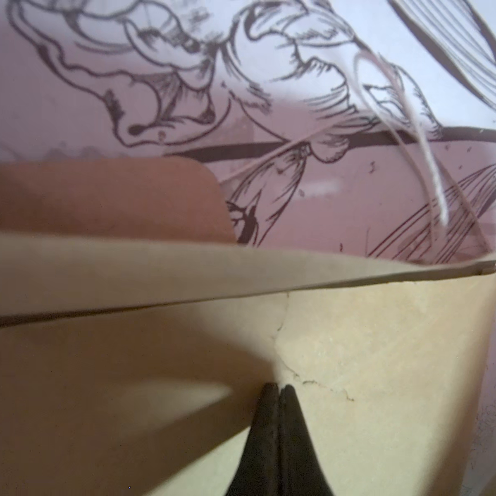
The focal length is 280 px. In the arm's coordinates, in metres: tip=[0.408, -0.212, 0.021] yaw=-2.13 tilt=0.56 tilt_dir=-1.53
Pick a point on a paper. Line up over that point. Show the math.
Paper: pixel (84, 405)
Spot straight below the gripper: (271, 388)
Offset right in the picture ≈ -0.055 m
Offset up in the picture ≈ 0.016 m (measured in the arm's xy plane; from this camera angle, the point appears below the landing spot)
Picture right, in the arm's axes = (cos(yaw), sin(yaw)) = (cos(-2.13), sin(-2.13)) = (-0.531, -0.848)
Picture up, in the arm's axes = (-sin(yaw), cos(yaw)) = (0.848, -0.531)
Move = offset right · picture right + offset up · picture up = -0.055 · (-0.531, -0.848) + 0.016 · (0.848, -0.531) = (0.043, 0.038) m
Target = tip + move = (0.408, -0.212) + (0.043, 0.038) = (0.451, -0.174) m
Length of the move = √(0.043² + 0.038²) = 0.057 m
Lined up already (within 0.02 m)? 0.057 ≥ 0.02, so no
